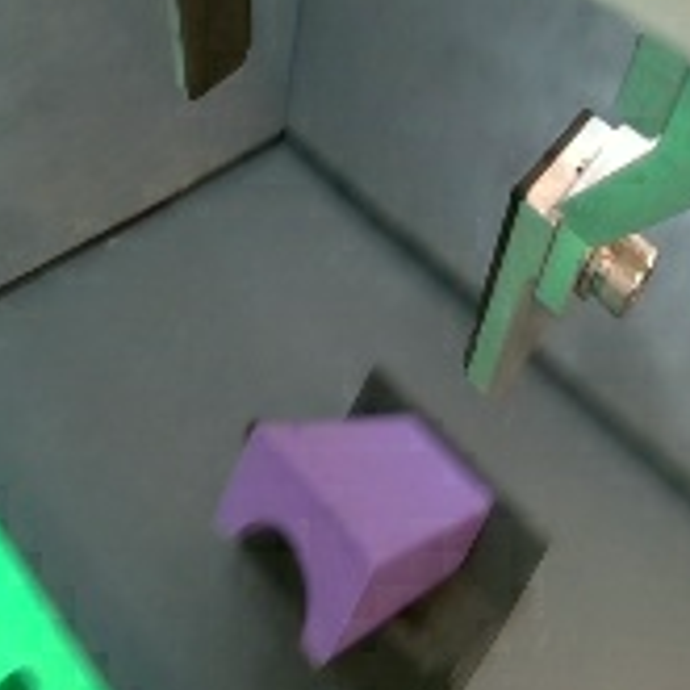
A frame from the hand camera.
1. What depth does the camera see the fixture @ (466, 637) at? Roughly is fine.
0.34m
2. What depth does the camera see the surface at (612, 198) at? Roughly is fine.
0.10m
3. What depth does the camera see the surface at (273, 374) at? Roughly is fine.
0.42m
